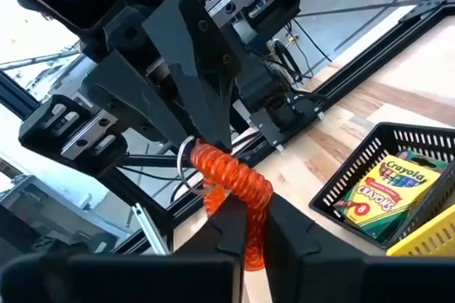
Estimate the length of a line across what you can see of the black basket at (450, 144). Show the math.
True span ~ 14.9 cm
Edge pixels: (354, 230), (442, 128)
Span in pixels = sqrt((442 - 354)**2 + (230 - 128)**2) = 135 px
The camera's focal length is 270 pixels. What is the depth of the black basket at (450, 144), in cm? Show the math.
Depth = focal length * true span / span in pixels = 270 * 14.9 / 135 = 29.8 cm
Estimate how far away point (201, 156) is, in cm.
10.2
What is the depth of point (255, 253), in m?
0.09
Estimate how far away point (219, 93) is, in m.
0.14
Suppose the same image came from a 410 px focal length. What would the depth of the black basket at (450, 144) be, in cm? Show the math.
Depth = focal length * true span / span in pixels = 410 * 14.9 / 135 = 45.3 cm
